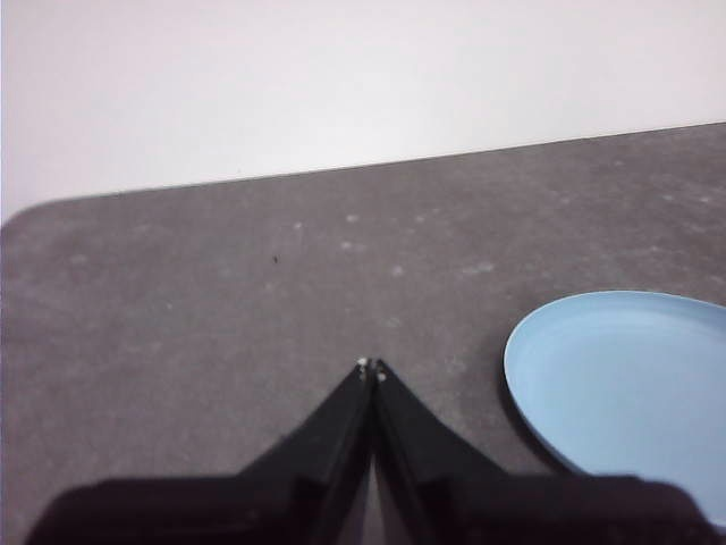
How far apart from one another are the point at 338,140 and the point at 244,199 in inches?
6.98

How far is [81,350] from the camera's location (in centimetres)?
41.8

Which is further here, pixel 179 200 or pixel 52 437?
pixel 179 200

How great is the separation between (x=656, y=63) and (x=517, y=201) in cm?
40.5

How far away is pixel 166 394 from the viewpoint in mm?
366

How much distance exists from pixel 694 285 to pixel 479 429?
0.881ft

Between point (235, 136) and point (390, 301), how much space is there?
0.424 m

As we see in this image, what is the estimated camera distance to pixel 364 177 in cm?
75.5

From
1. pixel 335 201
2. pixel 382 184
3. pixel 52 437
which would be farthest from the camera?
pixel 382 184

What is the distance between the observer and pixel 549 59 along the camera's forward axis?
0.786m

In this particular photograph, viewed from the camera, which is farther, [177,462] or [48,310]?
[48,310]

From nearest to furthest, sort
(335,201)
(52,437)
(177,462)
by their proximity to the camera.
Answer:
(177,462)
(52,437)
(335,201)

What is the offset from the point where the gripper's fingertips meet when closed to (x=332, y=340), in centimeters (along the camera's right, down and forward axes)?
(-3.1, 2.7, 28.0)

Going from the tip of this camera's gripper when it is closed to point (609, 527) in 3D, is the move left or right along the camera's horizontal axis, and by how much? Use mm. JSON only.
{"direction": "right", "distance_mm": 24}

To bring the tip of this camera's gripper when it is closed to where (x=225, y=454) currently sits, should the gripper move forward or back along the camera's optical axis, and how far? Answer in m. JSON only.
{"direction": "forward", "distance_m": 0.183}

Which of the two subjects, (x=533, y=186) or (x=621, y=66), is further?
(x=621, y=66)

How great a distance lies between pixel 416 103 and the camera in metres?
0.780

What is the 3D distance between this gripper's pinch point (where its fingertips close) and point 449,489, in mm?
77

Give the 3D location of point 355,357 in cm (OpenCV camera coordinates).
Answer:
(-1.2, 6.4, 39.2)

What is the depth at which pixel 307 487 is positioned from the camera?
63mm

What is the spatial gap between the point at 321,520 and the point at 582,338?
356mm

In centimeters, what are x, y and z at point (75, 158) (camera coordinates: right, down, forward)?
(-41.1, -16.0, 71.8)

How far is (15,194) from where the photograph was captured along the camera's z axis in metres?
0.722

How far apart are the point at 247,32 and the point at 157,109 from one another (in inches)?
6.41

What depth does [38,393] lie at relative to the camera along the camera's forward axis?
374 mm

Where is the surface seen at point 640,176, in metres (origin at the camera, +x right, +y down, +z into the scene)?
(0.361, -0.130, 0.696)

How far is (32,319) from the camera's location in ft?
1.518
